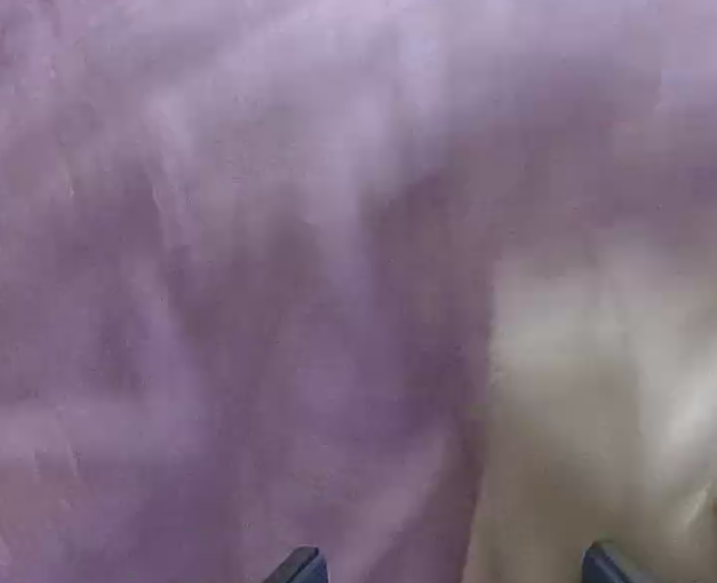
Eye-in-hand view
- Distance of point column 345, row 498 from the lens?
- Around 0.201 meters.
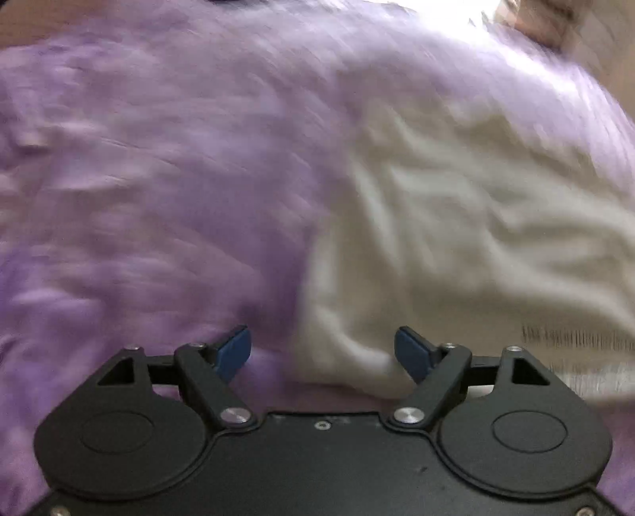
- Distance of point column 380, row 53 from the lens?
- Around 0.403 meters.
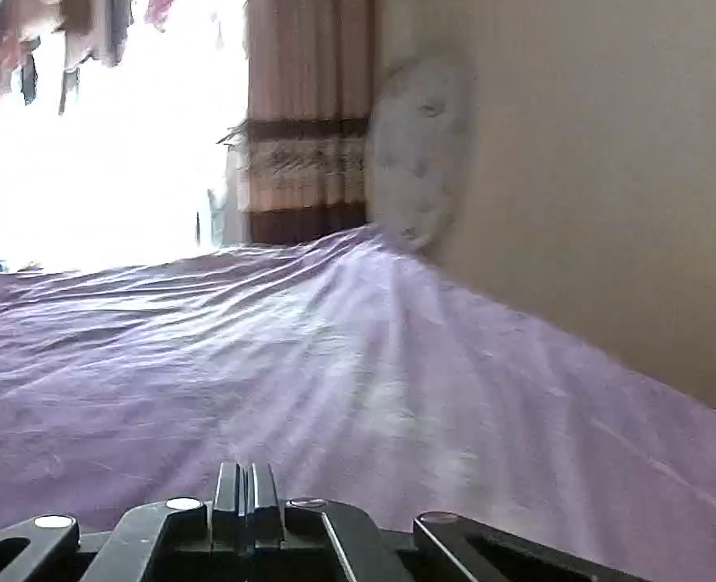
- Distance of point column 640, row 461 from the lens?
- Around 0.533 meters.
